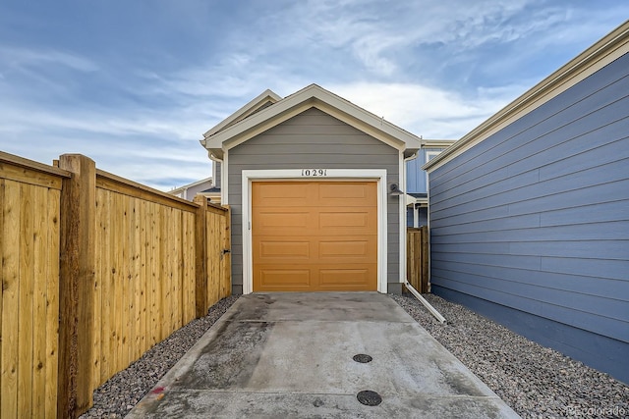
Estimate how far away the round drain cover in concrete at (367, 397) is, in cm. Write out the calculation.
Edges: (356, 397), (382, 399)
Real size: about 19.4 cm
Apparent size = sqrt((382 - 356)^2 + (399 - 397)^2) = 26 px
Focal length: about 300 px
Depth = focal length * real size / apparent size = 300 * 19.4 / 26 = 223.8 cm
